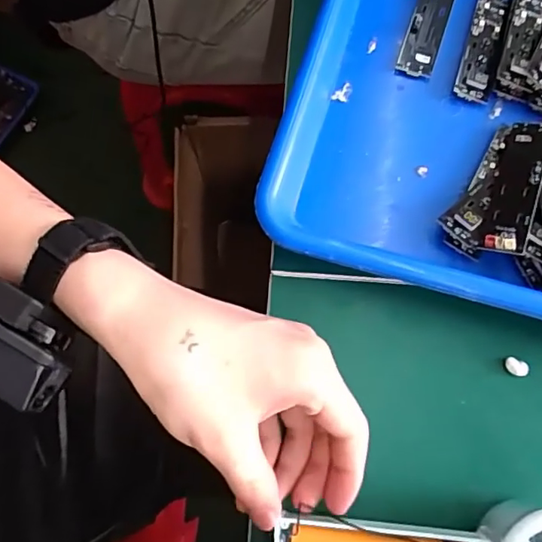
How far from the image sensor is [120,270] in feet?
0.854

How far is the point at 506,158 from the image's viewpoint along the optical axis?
320 mm

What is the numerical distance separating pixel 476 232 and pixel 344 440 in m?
0.135

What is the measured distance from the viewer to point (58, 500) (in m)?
0.340

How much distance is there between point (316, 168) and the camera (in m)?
0.335

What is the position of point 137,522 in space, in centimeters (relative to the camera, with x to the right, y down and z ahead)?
(-8.5, 15.9, 35.4)

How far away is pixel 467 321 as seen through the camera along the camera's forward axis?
1.017 ft

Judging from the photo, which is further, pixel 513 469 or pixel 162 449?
pixel 162 449

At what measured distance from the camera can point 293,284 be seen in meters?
0.323

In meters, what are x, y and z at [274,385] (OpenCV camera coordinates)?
(0.001, 0.049, 0.235)

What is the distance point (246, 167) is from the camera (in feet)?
2.460

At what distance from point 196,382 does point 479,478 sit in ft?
0.543

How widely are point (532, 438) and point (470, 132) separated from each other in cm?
18.3

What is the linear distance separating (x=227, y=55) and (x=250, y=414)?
459 millimetres

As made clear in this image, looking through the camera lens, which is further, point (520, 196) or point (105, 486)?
point (105, 486)

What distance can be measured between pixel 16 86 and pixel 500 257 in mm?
1208

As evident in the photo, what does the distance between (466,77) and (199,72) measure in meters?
0.380

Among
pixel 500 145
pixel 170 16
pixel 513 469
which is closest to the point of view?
pixel 513 469

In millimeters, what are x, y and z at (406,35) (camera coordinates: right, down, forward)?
(92, -159, 351)

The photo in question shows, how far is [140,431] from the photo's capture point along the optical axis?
0.367 meters

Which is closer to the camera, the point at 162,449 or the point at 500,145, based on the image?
the point at 500,145

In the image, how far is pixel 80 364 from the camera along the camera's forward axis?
35.4cm

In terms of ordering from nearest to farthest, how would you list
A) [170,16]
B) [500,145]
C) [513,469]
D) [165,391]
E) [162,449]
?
[165,391], [513,469], [500,145], [162,449], [170,16]
